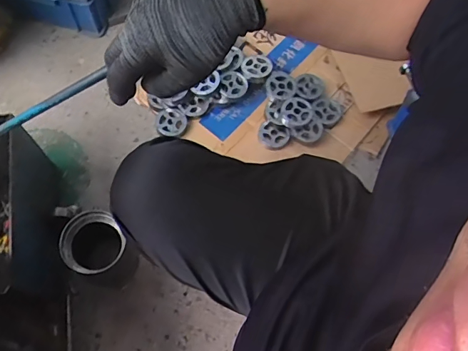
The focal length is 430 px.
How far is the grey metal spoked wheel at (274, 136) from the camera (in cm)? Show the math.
Opposite edges: (258, 135), (290, 135)
Physical span ~ 8.2 cm
Span in the image = 290 - 258 = 32 px
Distance from the camera = focal length * physical span / span in the image = 430 * 8.2 / 32 = 110.2 cm
